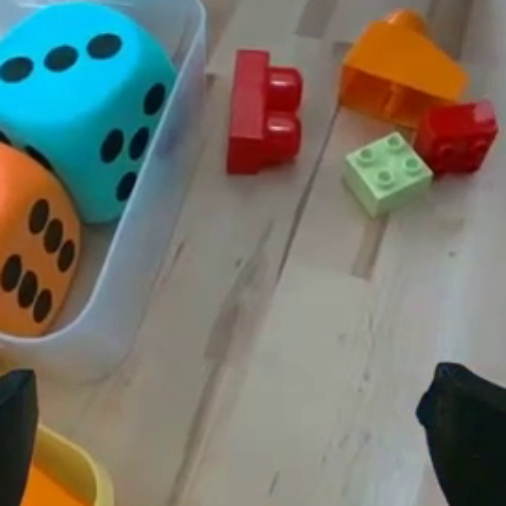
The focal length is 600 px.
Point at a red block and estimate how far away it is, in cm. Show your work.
Position in the image: (268, 86)
Edge pixels: (263, 165), (267, 52)
Size in pixels = sqrt((267 - 263)^2 + (165 - 52)^2) = 113 px
Physical size ≈ 6.5 cm
Distance = focal length * physical size / size in pixels = 600 * 6.5 / 113 = 34.5 cm
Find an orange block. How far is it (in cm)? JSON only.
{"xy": [400, 75], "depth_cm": 31.6}
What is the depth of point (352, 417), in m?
0.275
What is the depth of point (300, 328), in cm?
29.7
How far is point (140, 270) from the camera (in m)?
0.296
